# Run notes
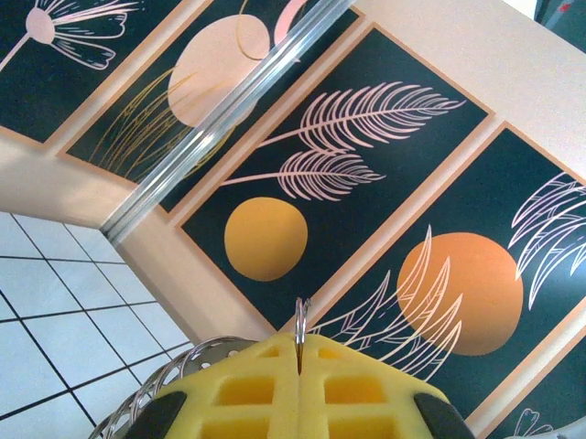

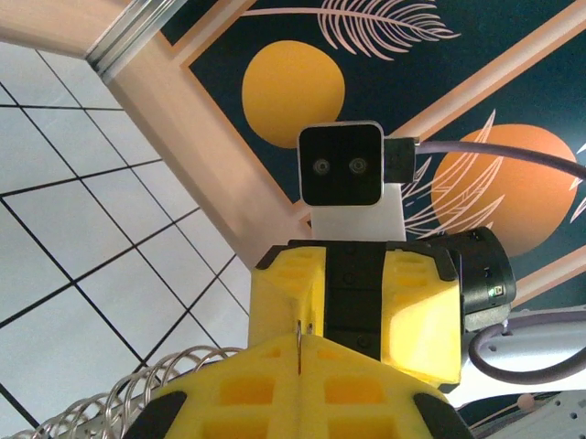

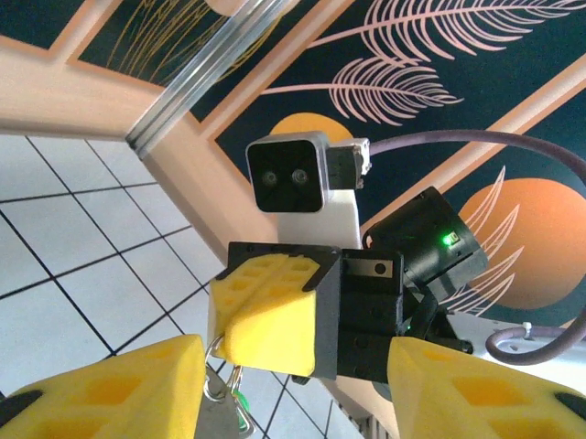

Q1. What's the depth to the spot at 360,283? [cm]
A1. 19.9

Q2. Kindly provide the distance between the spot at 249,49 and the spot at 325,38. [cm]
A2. 14.0

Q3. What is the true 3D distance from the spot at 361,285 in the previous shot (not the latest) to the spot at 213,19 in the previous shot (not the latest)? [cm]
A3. 59.3

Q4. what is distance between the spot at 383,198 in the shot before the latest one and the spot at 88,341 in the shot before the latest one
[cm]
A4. 28.2

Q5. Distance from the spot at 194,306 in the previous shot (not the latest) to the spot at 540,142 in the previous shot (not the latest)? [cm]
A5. 58.8

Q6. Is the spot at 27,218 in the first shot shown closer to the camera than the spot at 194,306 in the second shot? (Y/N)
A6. N

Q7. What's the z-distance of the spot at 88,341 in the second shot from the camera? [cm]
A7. 31.2

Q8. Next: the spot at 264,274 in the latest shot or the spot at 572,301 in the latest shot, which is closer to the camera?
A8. spot at 264,274 in the latest shot

